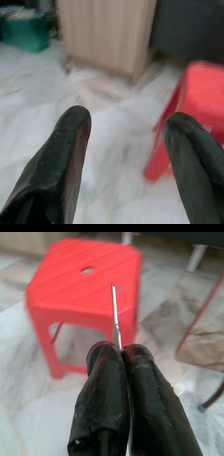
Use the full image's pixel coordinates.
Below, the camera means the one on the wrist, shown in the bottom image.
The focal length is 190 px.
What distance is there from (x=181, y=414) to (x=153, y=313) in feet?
3.07

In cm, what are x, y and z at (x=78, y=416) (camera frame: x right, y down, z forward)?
(-1.1, 2.3, 6.0)

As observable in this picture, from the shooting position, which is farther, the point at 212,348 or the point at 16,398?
the point at 16,398

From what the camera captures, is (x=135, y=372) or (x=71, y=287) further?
(x=71, y=287)

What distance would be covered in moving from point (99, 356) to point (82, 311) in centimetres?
35.0

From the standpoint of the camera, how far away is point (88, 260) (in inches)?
19.53

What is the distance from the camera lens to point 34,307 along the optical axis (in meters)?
0.42

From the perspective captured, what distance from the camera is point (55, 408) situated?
28.68 inches

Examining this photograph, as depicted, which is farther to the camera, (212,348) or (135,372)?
(212,348)

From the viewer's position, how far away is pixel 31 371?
0.80 meters

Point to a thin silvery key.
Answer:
(115,318)

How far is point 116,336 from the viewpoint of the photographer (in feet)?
0.37

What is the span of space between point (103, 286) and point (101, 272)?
0.171 feet

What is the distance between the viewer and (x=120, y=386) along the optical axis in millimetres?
62

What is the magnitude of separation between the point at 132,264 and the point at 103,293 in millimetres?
129

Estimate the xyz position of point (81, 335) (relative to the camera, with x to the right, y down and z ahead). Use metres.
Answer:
(-0.146, -0.038, 0.890)

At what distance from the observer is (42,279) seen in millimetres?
460

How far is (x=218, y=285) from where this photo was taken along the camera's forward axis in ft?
1.14
